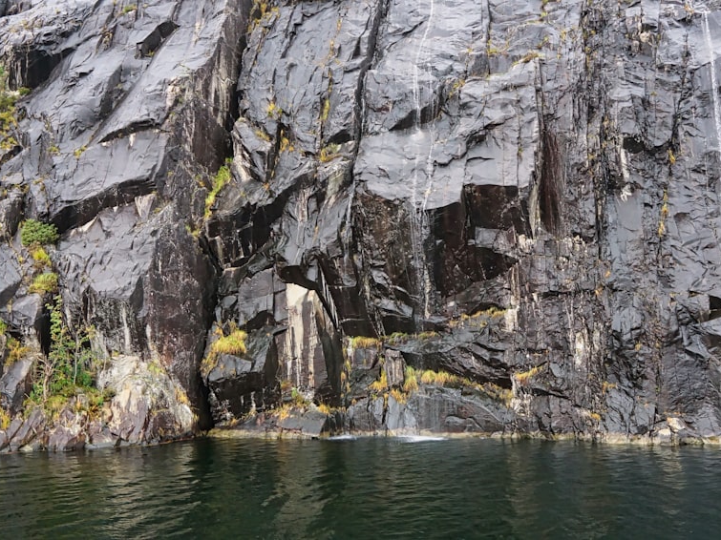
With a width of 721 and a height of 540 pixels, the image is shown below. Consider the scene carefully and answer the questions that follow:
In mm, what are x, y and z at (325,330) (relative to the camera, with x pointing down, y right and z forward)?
(2635, -1542, 25877)

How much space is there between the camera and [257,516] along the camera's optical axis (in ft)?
40.1

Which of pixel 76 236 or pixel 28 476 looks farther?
pixel 76 236

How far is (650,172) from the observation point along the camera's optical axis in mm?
24692

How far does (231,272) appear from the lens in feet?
91.6

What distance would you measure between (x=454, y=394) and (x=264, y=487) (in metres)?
11.1

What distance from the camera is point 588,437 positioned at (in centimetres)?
2184

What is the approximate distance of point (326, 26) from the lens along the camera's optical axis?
3362cm

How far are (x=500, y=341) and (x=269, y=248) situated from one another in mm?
11150

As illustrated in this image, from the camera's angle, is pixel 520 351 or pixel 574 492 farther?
pixel 520 351

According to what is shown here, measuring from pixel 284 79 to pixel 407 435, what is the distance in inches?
775

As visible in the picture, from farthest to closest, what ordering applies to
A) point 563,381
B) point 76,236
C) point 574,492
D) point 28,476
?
point 76,236 → point 563,381 → point 28,476 → point 574,492

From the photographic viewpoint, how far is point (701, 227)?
23283 millimetres

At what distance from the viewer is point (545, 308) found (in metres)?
23.9

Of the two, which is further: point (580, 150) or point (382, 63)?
point (382, 63)

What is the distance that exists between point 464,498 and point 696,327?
13.4 meters

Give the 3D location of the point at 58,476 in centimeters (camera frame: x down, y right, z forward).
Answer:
(589, -860, 1679)

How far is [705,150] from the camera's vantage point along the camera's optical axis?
24.3 m

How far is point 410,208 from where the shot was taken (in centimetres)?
2543

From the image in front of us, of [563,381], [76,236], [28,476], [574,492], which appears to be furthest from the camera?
[76,236]

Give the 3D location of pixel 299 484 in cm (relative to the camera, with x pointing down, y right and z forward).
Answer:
(542, -155, 1504)

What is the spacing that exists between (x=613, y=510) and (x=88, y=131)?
98.1ft

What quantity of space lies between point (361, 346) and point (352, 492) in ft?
39.2
